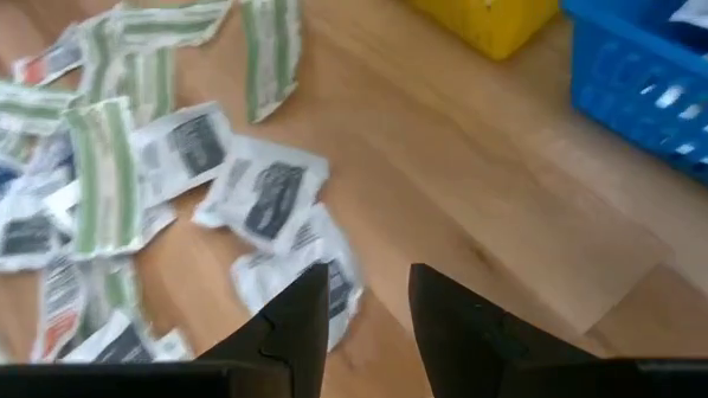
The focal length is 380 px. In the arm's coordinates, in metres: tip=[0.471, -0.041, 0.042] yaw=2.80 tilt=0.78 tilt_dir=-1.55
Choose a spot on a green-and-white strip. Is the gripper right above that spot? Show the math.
Green-and-white strip: at (100, 122)
Going straight down, the gripper lands at: (402, 297)
Error right in the picture ~ -0.151 m
Error up in the picture ~ 0.093 m
Picture right, in the arm's axes = (cos(yaw), sin(yaw)) = (cos(2.80), sin(2.80)) = (-0.942, 0.335)
Picture up, in the arm's axes = (-sin(yaw), cos(yaw)) = (-0.335, -0.942)
Move = error right * picture right + error up * picture up = -0.151 * (-0.942, 0.335) + 0.093 * (-0.335, -0.942) = (0.111, -0.138) m
Target = tip + move = (0.471, -0.041) + (0.111, -0.138) = (0.582, -0.179) m
Distance to move = sqrt(0.111**2 + (-0.138)**2) = 0.177 m
Lined up (within 0.02 m)? 0.177 >= 0.02, so no
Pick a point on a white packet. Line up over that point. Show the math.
White packet: at (261, 198)
Going straight down, the gripper lands at: (402, 297)
Error right in the picture ~ -0.061 m
Error up in the picture ~ 0.045 m
Picture right, in the arm's axes = (cos(yaw), sin(yaw)) = (cos(2.80), sin(2.80)) = (-0.942, 0.335)
Picture up, in the arm's axes = (-sin(yaw), cos(yaw)) = (-0.335, -0.942)
Move = error right * picture right + error up * picture up = -0.061 * (-0.942, 0.335) + 0.045 * (-0.335, -0.942) = (0.042, -0.063) m
Target = tip + move = (0.471, -0.041) + (0.042, -0.063) = (0.513, -0.104) m
Distance to move = sqrt(0.042**2 + (-0.063)**2) = 0.076 m
Lined up before moving (within 0.02 m)? 0.076 >= 0.02, so no
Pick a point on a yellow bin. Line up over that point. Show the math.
Yellow bin: at (494, 23)
Going straight down, the gripper lands at: (402, 297)
Error right in the picture ~ 0.045 m
Error up in the picture ~ 0.099 m
Picture right, in the arm's axes = (cos(yaw), sin(yaw)) = (cos(2.80), sin(2.80)) = (-0.942, 0.335)
Picture up, in the arm's axes = (-sin(yaw), cos(yaw)) = (-0.335, -0.942)
Move = error right * picture right + error up * picture up = 0.045 * (-0.942, 0.335) + 0.099 * (-0.335, -0.942) = (-0.076, -0.078) m
Target = tip + move = (0.471, -0.041) + (-0.076, -0.078) = (0.395, -0.119) m
Distance to move = sqrt((-0.076)**2 + (-0.078)**2) = 0.109 m
Lined up before moving (within 0.02 m)? 0.109 >= 0.02, so no
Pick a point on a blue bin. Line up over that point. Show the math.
Blue bin: at (639, 62)
Going straight down, the gripper lands at: (402, 297)
Error right in the picture ~ 0.076 m
Error up in the picture ~ 0.055 m
Picture right, in the arm's axes = (cos(yaw), sin(yaw)) = (cos(2.80), sin(2.80)) = (-0.942, 0.335)
Picture up, in the arm's axes = (-sin(yaw), cos(yaw)) = (-0.335, -0.942)
Move = error right * picture right + error up * picture up = 0.076 * (-0.942, 0.335) + 0.055 * (-0.335, -0.942) = (-0.090, -0.026) m
Target = tip + move = (0.471, -0.041) + (-0.090, -0.026) = (0.381, -0.067) m
Distance to move = sqrt((-0.090)**2 + (-0.026)**2) = 0.094 m
Lined up before moving (within 0.02 m)? 0.094 >= 0.02, so no
